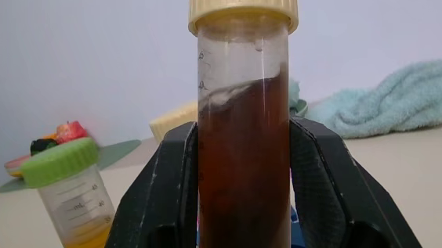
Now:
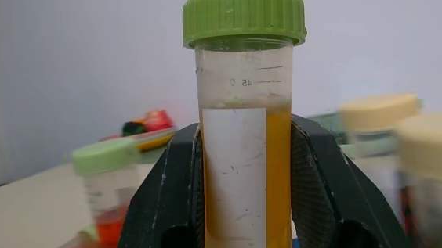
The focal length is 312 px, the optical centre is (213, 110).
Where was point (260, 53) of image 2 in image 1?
moved
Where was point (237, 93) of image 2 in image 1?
moved
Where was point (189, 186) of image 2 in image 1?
on the gripper
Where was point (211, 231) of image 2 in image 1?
moved
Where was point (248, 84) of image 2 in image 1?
moved
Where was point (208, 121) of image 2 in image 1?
moved
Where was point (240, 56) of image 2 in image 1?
moved
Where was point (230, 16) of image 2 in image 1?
moved
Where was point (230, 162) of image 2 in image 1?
moved
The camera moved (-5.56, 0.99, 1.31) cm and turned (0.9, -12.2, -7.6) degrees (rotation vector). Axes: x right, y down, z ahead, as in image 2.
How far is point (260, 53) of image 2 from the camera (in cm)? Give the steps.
Match in image 1: it moved, so can't triangulate
Depth by eye ≈ 7.4 cm
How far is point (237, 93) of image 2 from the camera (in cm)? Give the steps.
Match in image 1: it moved, so can't triangulate
Depth by eye ≈ 7.6 cm
